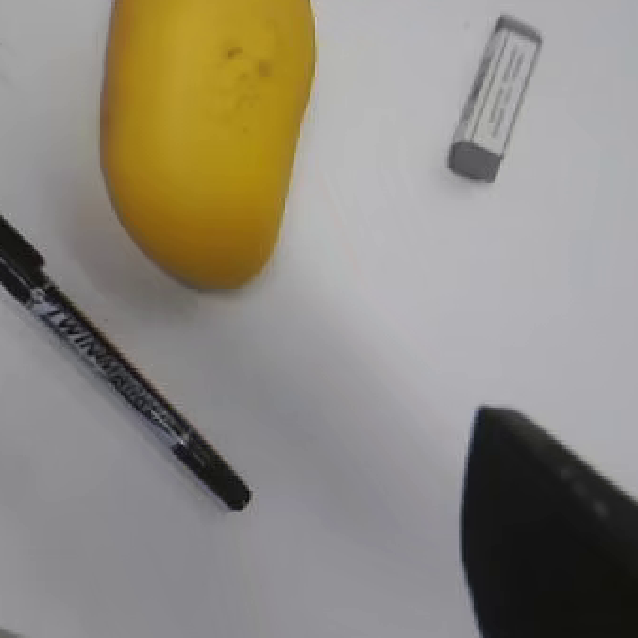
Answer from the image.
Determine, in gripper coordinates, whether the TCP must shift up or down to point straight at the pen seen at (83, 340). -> down
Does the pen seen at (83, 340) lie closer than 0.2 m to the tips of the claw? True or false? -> True
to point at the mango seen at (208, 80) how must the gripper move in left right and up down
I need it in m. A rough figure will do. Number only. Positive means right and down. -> 0.00, -0.02
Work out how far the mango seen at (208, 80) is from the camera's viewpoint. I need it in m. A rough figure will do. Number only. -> 0.25
